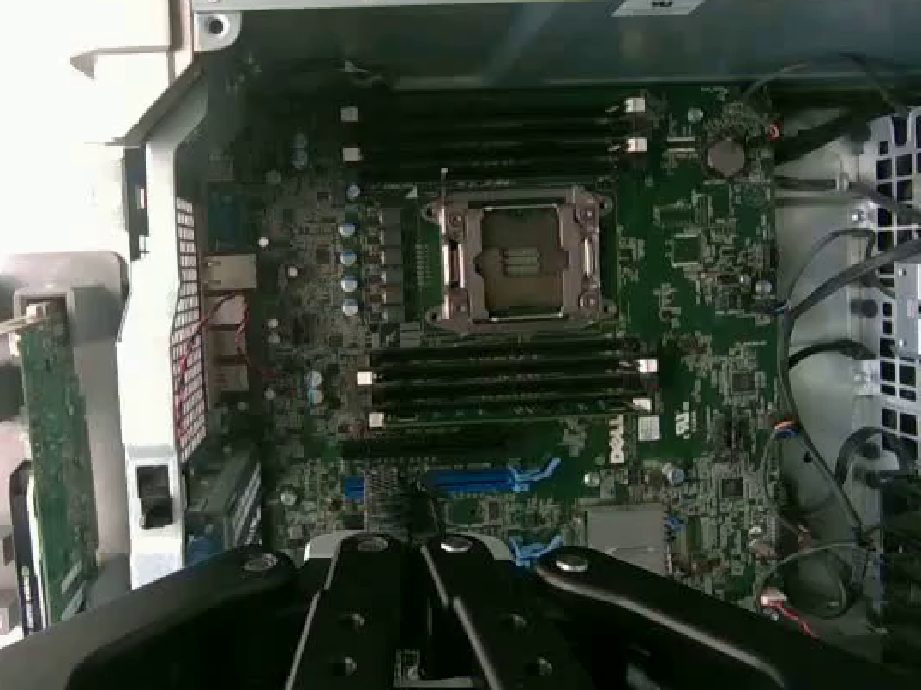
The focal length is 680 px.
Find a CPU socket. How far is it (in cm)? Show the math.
Pixel: (518, 248)
Edge pixels: (443, 263), (597, 258)
Size in the image = sqrt((597 - 443)**2 + (263 - 258)**2) = 154 px
True size ~ 8.2 cm
Distance from the camera = focal length * true size / size in the image = 680 * 8.2 / 154 = 36.2 cm
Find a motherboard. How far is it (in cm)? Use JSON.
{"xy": [487, 304], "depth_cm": 35.8}
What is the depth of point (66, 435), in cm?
32.3
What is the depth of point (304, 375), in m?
0.358
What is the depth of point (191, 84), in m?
0.220
